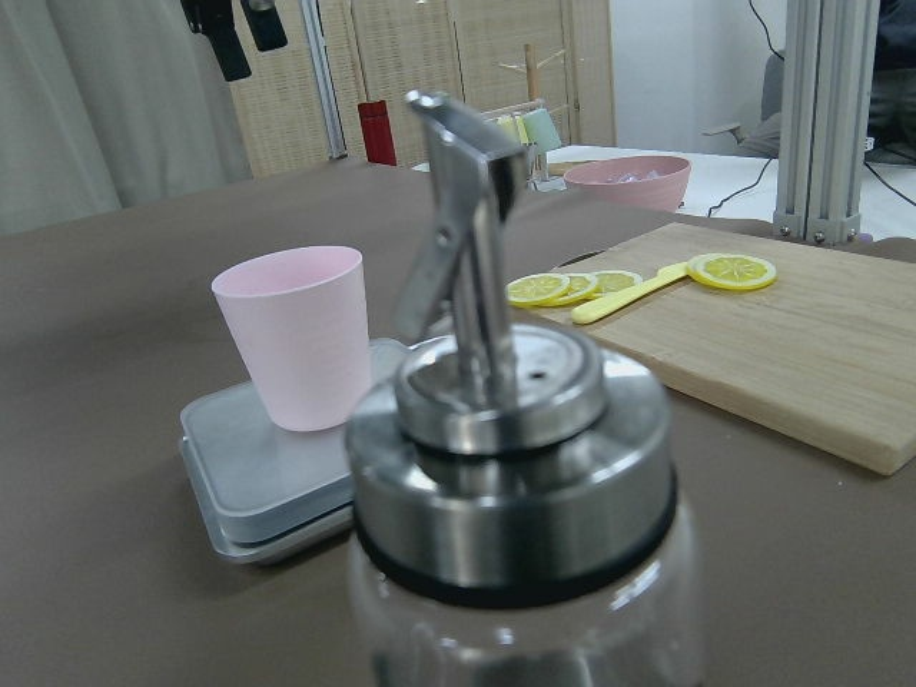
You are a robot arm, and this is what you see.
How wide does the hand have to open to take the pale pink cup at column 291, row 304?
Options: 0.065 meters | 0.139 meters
0.065 meters
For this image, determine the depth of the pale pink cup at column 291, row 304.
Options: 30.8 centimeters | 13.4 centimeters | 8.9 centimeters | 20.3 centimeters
30.8 centimeters
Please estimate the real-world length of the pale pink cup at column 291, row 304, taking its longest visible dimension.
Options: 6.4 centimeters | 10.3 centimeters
10.3 centimeters
